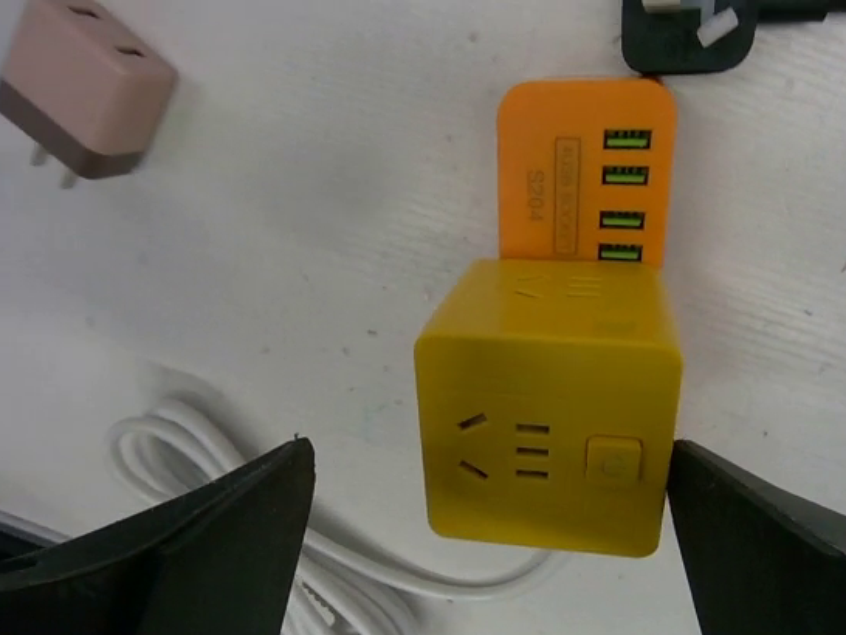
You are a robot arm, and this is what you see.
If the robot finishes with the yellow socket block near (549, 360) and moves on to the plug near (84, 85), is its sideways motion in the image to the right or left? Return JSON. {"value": "left"}
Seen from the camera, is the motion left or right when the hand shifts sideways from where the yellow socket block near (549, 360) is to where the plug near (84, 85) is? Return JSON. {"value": "left"}
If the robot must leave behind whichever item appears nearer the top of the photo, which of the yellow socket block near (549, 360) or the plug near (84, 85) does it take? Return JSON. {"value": "the yellow socket block"}
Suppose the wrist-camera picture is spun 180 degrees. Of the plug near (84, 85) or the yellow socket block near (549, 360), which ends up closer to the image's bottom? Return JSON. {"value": "the plug"}
